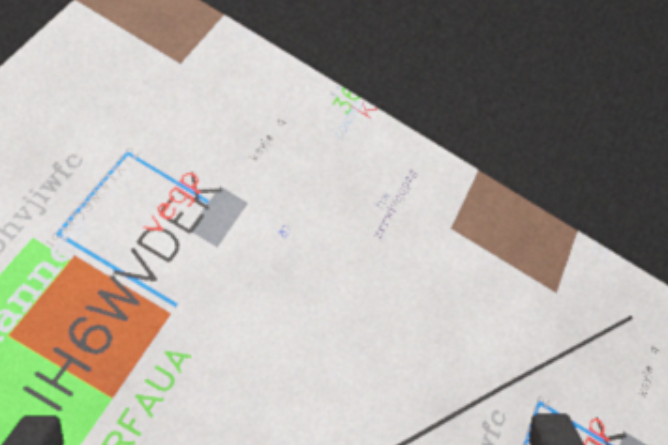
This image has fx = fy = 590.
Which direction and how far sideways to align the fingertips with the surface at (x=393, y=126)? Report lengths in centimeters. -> right: 4.8cm
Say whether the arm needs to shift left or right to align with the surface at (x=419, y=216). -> right
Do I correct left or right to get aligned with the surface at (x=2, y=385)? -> left
